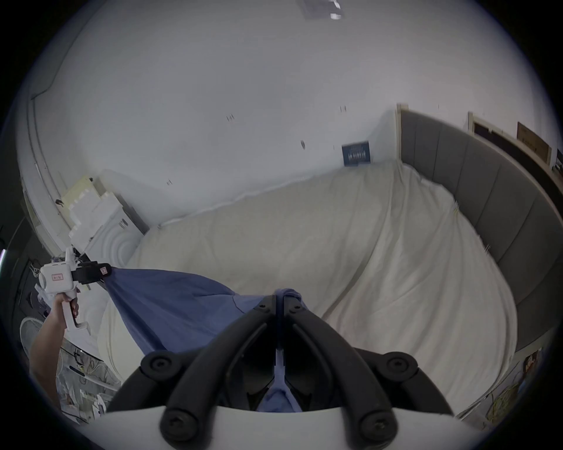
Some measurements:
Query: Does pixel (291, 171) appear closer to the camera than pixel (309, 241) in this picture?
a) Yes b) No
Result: b
